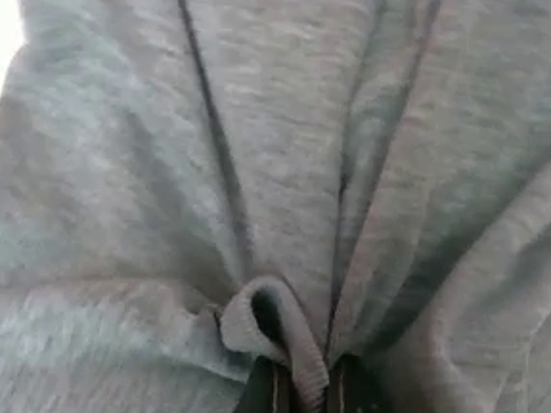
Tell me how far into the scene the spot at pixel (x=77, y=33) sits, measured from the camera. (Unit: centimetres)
The camera is 15.9cm from the spot at pixel (x=77, y=33).
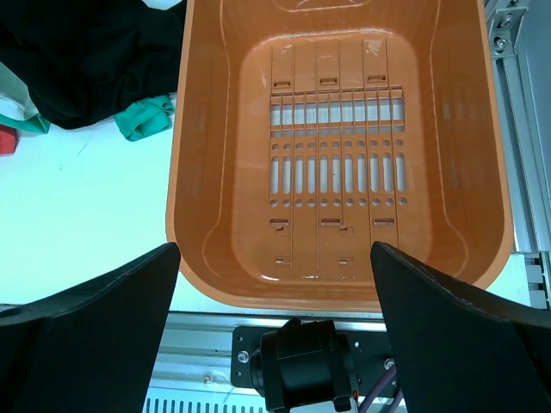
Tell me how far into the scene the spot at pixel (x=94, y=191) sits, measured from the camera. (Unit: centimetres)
The camera is 49.5cm from the spot at pixel (x=94, y=191).
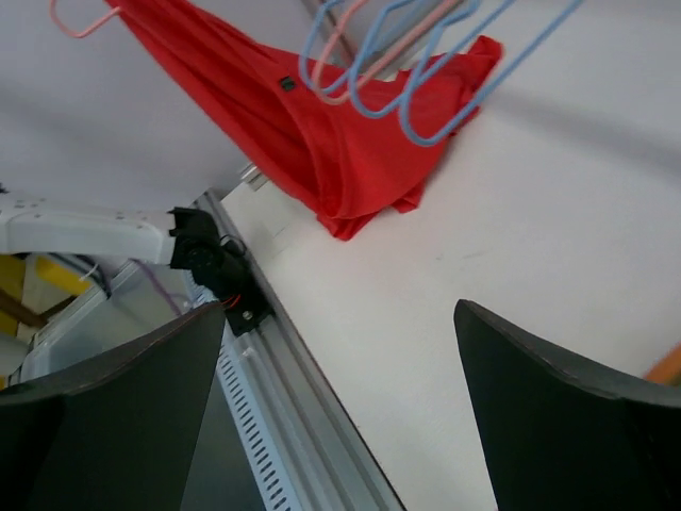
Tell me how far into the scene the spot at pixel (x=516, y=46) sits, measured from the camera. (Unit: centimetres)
The camera is 67.4cm from the spot at pixel (x=516, y=46).
